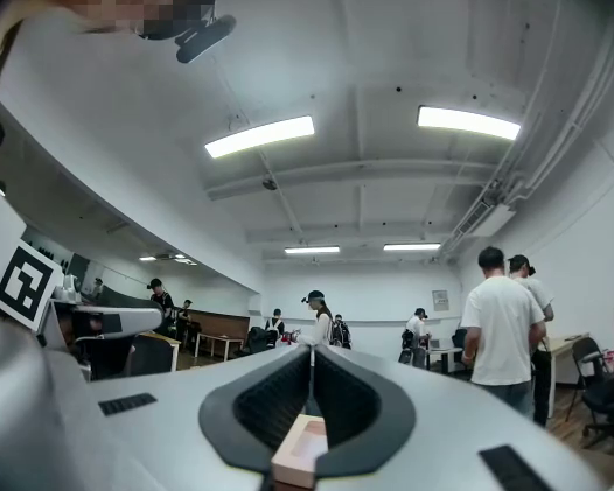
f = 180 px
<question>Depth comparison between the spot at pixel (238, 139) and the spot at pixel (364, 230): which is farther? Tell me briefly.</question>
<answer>My answer is the spot at pixel (364, 230).</answer>
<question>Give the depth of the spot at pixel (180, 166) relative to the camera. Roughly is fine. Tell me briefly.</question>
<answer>2.6 m.</answer>
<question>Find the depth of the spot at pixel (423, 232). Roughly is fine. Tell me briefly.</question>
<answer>3.5 m from the camera.</answer>
